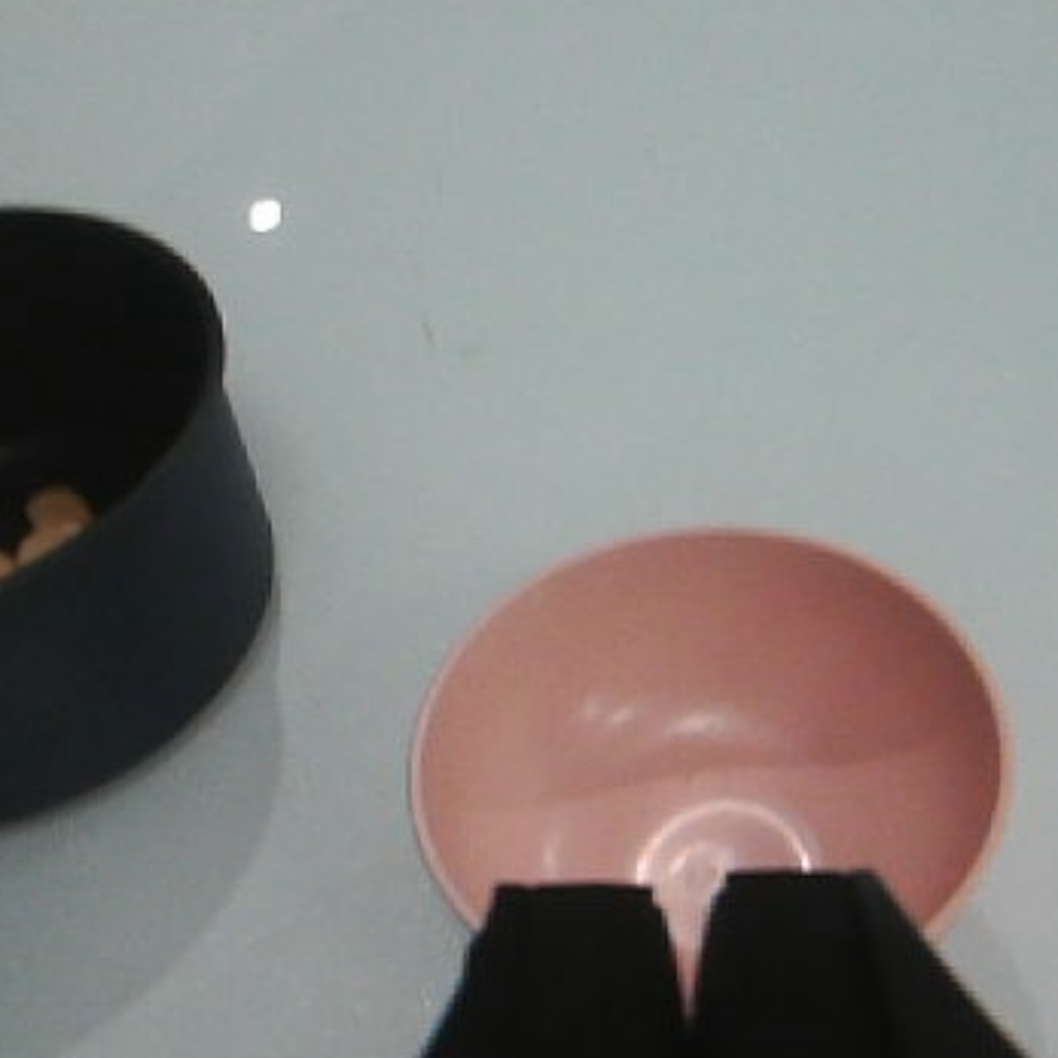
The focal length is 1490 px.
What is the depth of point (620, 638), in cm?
39.6
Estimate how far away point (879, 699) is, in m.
0.39
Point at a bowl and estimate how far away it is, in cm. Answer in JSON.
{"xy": [699, 705], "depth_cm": 40.4}
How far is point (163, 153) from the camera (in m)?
0.66
